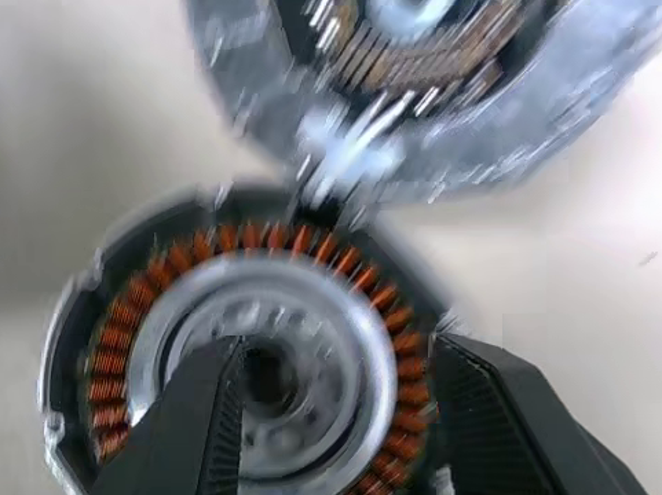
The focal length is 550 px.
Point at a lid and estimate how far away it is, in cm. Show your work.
Pixel: (399, 81)
Edges: (214, 82), (624, 82)
Apparent span = 624 − 214 = 410 px
Actual span ≈ 8.5 cm
Depth = focal length × actual span / apparent span = 550 × 8.5 / 410 = 11.4 cm
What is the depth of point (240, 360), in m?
0.09
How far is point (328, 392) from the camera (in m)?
0.12
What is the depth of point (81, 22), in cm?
17.9
